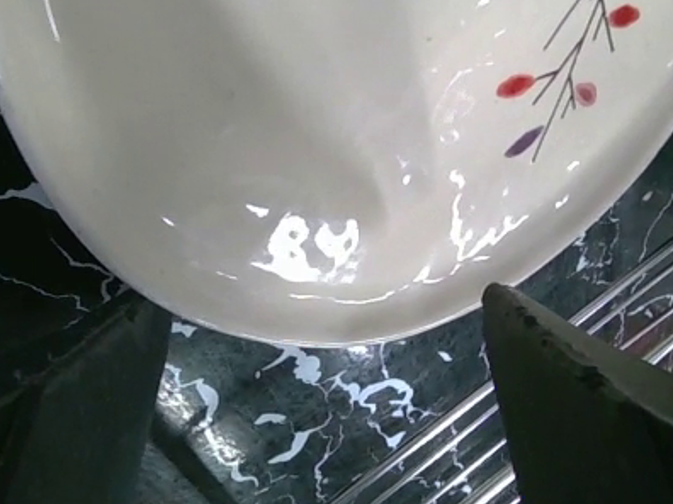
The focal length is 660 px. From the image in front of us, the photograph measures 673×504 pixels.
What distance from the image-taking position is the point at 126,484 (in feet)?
0.399

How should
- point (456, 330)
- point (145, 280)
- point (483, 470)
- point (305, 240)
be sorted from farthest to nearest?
1. point (483, 470)
2. point (456, 330)
3. point (305, 240)
4. point (145, 280)

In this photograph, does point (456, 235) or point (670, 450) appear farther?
point (456, 235)

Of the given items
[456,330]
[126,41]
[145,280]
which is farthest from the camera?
[456,330]

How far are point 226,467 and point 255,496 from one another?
0.94 inches

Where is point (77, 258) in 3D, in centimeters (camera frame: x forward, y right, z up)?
(13.6, -5.3, -0.1)

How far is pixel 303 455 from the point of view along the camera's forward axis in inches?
8.82

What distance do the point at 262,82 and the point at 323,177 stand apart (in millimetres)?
30

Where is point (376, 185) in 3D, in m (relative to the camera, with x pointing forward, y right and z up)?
(0.158, 0.010, 0.016)

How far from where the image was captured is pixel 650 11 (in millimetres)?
178

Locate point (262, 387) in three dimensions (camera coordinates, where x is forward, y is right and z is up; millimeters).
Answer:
(192, -21, -39)

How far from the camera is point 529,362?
0.113 meters

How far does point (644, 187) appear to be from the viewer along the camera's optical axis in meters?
0.251

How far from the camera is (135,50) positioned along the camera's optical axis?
104 mm

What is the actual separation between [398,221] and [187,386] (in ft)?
0.228

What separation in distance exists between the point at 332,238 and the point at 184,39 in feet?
0.215

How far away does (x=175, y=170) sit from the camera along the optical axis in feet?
0.398

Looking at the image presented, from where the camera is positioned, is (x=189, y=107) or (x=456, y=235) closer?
(x=189, y=107)

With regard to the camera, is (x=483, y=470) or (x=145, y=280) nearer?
(x=145, y=280)

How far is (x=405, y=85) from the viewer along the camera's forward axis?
0.145 m

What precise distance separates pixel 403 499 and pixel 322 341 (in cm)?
14.3

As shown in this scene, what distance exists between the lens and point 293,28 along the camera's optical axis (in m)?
0.120

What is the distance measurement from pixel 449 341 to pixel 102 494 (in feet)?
0.487
